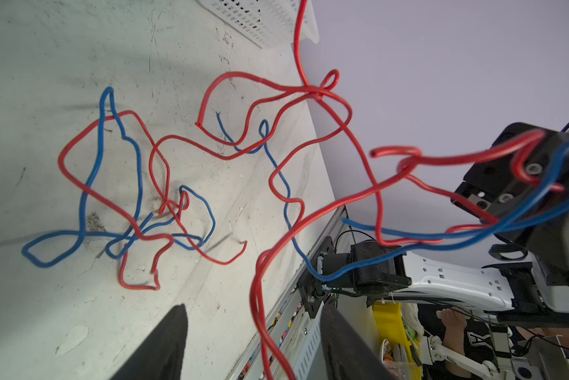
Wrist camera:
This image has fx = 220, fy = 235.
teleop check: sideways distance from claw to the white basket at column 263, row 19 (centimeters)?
1.6 right
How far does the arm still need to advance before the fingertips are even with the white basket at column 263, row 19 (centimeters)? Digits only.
37.3
